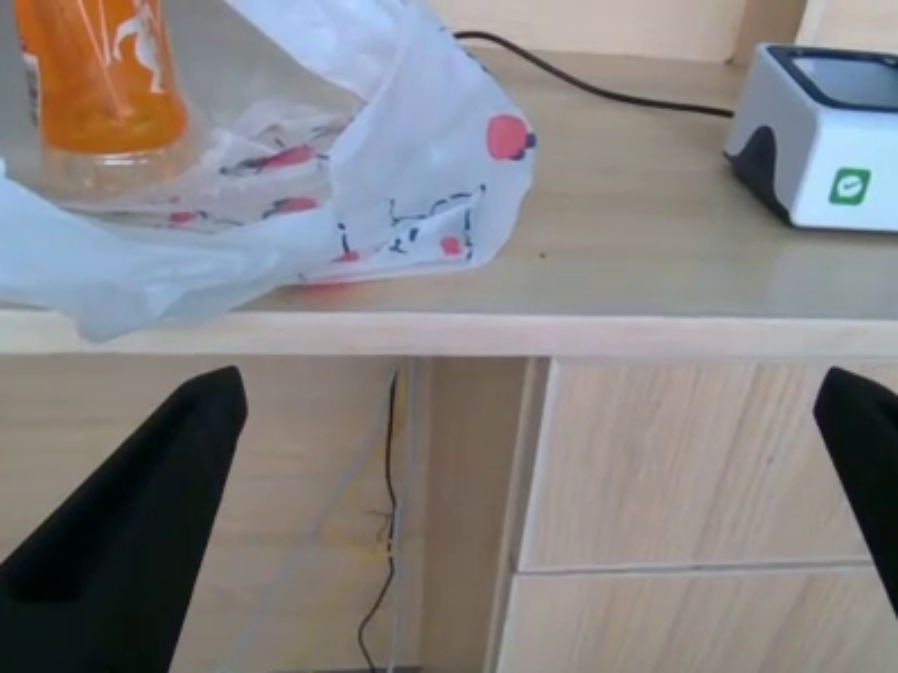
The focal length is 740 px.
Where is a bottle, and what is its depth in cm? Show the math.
Location: (109, 105)
Opposite edges: (33, 103), (176, 78)
Apparent size = √((176 - 33)² + (103 - 78)²) = 145 px
Physical size ≈ 6.4 cm
Depth = focal length × physical size / apparent size = 740 × 6.4 / 145 = 32.7 cm
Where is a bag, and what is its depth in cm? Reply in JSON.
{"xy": [359, 181], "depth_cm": 27.6}
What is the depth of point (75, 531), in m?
0.09
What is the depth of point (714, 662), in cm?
46.6
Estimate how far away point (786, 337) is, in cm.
30.3
